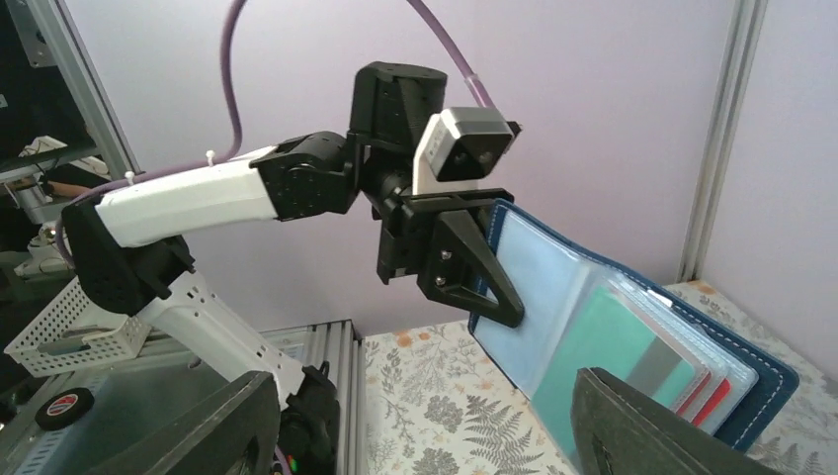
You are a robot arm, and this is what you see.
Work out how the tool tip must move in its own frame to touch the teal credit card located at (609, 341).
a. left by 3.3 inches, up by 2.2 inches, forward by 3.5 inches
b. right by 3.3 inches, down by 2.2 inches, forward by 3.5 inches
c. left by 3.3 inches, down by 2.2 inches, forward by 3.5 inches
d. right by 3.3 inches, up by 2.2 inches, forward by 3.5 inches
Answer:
b
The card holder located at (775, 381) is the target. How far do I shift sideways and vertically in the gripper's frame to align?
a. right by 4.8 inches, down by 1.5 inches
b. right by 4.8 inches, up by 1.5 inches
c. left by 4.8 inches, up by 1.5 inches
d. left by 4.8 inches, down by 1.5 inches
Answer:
a
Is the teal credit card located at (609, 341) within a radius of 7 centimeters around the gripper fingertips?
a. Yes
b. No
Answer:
b
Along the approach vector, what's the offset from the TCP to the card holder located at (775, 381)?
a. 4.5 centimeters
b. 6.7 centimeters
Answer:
a
